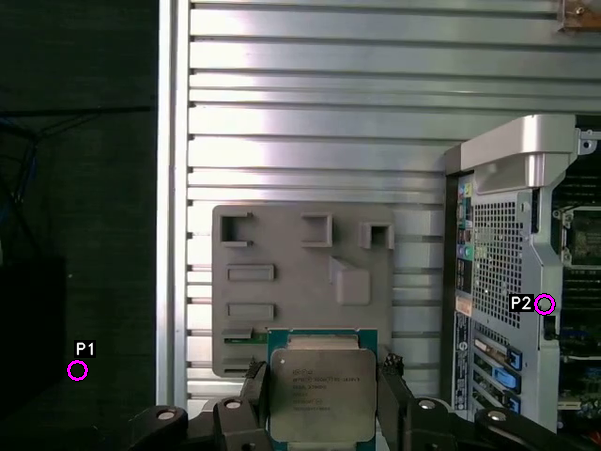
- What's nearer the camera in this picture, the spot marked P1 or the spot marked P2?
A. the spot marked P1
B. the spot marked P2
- B.
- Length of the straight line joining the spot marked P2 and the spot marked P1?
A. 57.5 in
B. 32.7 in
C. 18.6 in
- A.
